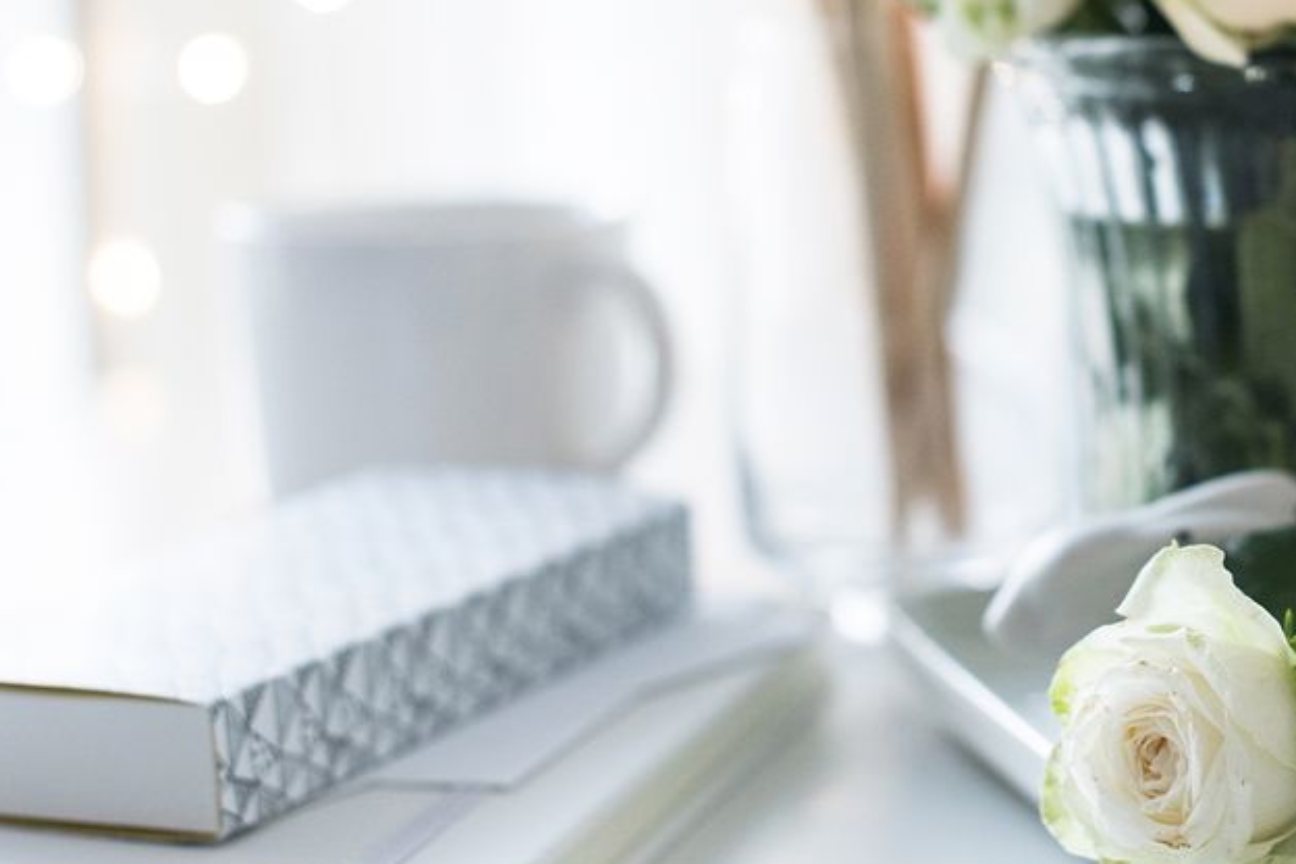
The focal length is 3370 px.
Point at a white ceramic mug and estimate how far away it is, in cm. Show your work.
Pixel: (447, 335)
Edge pixels: (250, 320), (669, 352)
Apparent size = √((669 − 250)² + (352 − 320)²) = 420 px
Real size ≈ 9.8 cm
Distance from the camera = focal length × real size ÷ apparent size = 3370 × 9.8 ÷ 420 = 78.6 cm
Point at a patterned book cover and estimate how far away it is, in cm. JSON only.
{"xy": [289, 644], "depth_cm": 59.7}
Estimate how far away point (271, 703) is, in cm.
57.8
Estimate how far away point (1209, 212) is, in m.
0.644
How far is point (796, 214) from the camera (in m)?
0.804
